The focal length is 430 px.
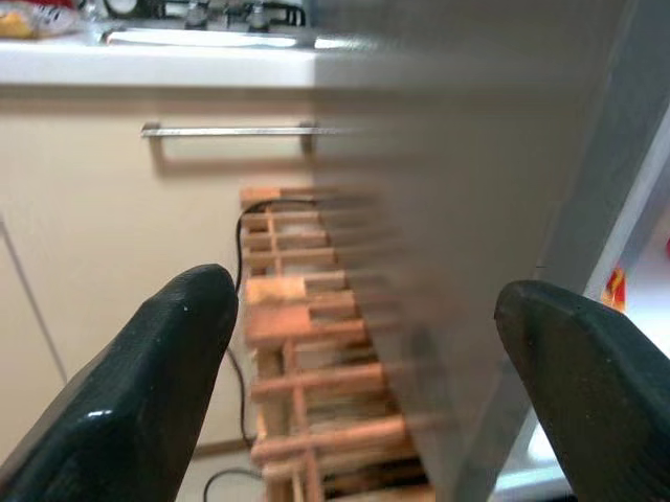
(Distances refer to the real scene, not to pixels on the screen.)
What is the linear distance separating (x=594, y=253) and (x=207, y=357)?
0.118 metres

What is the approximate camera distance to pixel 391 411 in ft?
0.966

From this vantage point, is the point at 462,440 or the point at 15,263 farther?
the point at 15,263

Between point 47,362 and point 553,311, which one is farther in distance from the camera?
point 47,362

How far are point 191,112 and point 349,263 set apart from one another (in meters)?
0.276

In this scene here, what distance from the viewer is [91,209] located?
0.525m

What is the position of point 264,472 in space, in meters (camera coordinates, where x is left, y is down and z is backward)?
(0.043, 0.127, -0.244)

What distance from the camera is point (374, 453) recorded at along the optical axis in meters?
0.253

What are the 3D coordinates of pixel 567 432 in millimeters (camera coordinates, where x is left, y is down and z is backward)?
(-41, 32, -75)

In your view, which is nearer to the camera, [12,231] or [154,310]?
[154,310]

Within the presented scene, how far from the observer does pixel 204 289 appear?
8.5 cm

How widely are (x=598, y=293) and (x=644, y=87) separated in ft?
0.217

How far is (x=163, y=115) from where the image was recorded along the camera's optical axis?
0.485m

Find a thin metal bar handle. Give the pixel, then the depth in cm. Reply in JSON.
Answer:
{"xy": [226, 131], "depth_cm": 49.8}

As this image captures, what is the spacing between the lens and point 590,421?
68 mm

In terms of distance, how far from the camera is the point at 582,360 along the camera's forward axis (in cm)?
7.0

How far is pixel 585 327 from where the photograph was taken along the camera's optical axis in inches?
2.78
